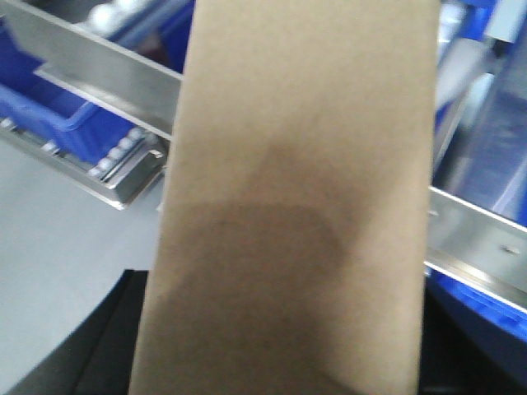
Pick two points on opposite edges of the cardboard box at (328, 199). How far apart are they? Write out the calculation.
Actual size ≈ 5.3 cm
Edges: (166, 190), (428, 205)
Apparent size = √((428 − 166)² + (205 − 190)²) = 262 px
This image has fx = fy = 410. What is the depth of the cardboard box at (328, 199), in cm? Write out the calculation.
Distance = focal length × actual size ÷ apparent size = 410 × 5.3 ÷ 262 = 8.3 cm
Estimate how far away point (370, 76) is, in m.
0.081
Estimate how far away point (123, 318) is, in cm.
8.4
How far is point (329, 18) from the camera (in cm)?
8.8
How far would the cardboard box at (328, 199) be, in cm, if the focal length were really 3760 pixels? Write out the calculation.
Distance = focal length × actual size ÷ apparent size = 3760 × 5.3 ÷ 262 = 76.1 cm
